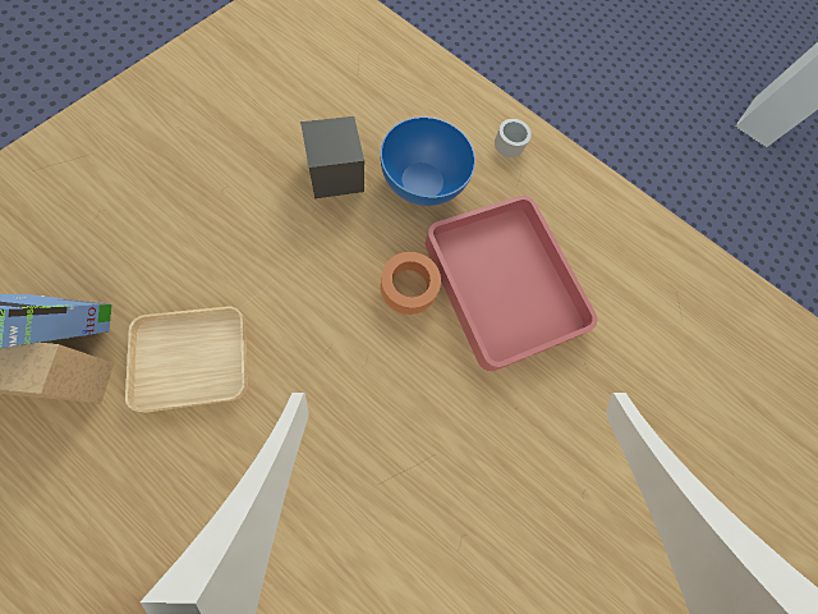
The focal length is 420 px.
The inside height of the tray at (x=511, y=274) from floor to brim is 1.6 cm.
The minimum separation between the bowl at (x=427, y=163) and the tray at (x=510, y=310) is 1.4 cm.
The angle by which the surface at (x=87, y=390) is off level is 90°.
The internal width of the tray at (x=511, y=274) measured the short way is 9.8 cm.
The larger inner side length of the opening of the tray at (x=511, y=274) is 12.7 cm.
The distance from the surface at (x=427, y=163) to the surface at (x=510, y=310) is 16.2 cm.
